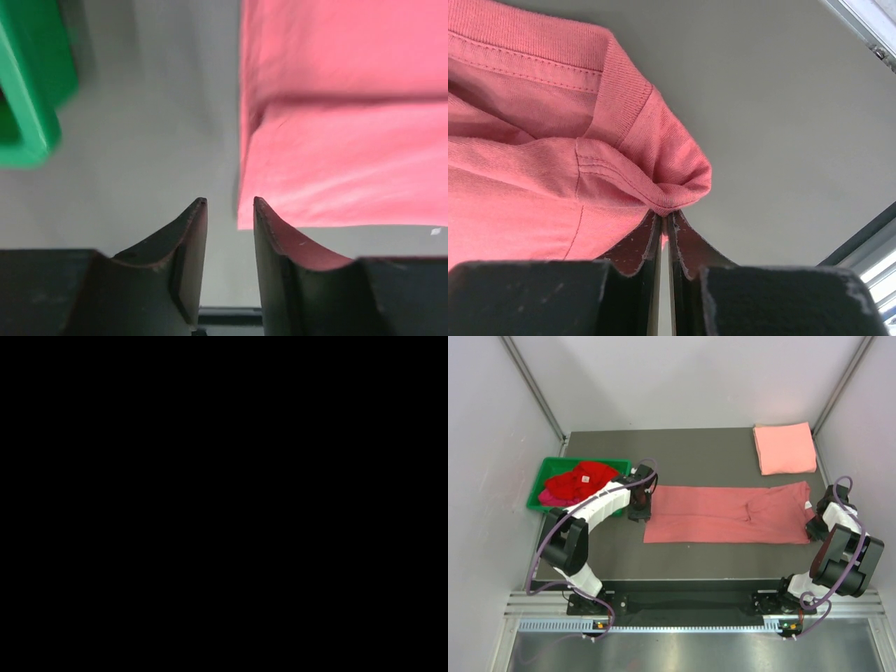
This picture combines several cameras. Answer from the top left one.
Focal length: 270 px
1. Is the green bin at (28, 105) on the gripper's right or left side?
Left!
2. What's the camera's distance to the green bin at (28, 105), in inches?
Looks like 4 in.
